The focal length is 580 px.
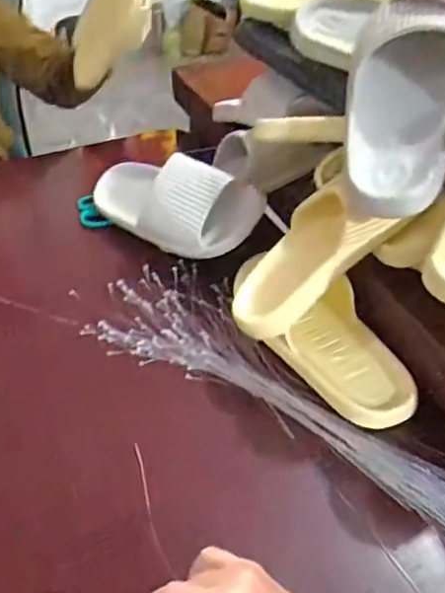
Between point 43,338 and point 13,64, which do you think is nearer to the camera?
point 43,338

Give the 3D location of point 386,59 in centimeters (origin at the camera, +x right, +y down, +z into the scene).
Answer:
(14.6, -21.1, 52.1)

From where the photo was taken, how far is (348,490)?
1.690ft

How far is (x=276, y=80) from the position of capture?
774 mm

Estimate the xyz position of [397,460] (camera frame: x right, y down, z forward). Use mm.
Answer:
(159, 149, 534)

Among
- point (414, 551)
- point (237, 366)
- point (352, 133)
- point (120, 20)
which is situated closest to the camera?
point (414, 551)

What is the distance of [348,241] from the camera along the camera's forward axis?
551mm

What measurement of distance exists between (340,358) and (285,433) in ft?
0.41

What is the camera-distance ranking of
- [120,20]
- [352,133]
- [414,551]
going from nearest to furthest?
[414,551], [352,133], [120,20]

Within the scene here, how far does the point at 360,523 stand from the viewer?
19.47 inches

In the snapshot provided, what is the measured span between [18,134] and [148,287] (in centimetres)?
111.0

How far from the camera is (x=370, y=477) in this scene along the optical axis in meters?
0.52

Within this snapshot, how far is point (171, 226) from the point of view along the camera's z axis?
727 millimetres

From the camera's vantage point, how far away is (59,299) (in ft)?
2.38

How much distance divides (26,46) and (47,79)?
0.228 feet

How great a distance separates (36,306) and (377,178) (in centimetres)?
44.0

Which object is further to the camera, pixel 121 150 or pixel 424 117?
pixel 121 150

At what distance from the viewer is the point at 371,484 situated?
0.52m

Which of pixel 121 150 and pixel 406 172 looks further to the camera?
pixel 121 150

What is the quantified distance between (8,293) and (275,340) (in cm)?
35.4

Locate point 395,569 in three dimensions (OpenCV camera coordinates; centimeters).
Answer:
(13.7, 21.7, 46.6)

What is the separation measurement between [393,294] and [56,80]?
86.5 centimetres

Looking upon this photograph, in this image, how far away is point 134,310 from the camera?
27.62 inches
